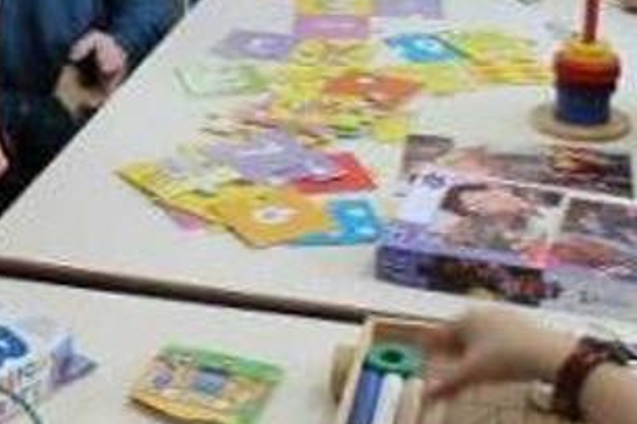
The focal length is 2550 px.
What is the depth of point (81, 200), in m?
3.146
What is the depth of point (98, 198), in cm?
315.1
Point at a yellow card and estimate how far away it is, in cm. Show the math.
Location: (272, 217)
Edges: (216, 213), (333, 221)
Size in the image = √((333 − 216)² + (221 − 213)²) = 117 px
Real size ≈ 14.0 cm
Depth = focal length × real size ÷ size in the image = 2550 × 14.0 ÷ 117 = 305.1 cm
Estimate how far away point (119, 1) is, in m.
3.770
